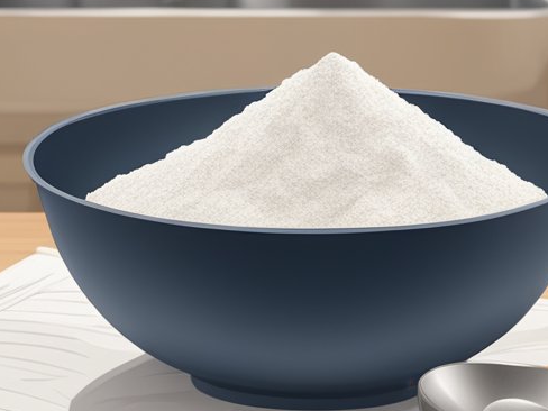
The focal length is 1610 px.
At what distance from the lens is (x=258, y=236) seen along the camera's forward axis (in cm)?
82

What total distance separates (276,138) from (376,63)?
1966 mm

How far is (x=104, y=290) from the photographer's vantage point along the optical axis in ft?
2.88

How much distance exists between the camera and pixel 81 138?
1.05 m

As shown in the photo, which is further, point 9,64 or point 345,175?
point 9,64

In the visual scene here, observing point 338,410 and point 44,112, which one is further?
point 44,112

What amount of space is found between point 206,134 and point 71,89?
179 cm

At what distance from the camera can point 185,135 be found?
3.68 feet

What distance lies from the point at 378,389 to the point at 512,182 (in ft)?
0.51

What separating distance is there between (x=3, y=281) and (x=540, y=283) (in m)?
0.41

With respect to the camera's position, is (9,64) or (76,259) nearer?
(76,259)

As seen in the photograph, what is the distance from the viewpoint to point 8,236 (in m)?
1.30

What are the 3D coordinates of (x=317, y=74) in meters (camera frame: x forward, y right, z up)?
(0.98, 0.03, 0.08)

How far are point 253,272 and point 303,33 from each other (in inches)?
82.2

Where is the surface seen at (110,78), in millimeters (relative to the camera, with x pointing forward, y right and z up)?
(2887, -294, 229)

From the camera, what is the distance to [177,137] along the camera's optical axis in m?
1.12

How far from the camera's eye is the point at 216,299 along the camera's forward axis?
84 centimetres

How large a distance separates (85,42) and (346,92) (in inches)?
77.6

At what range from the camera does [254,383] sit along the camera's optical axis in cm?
88

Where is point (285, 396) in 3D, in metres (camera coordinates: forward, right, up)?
(0.90, 0.01, -0.11)

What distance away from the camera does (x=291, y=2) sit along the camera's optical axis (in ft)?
11.6
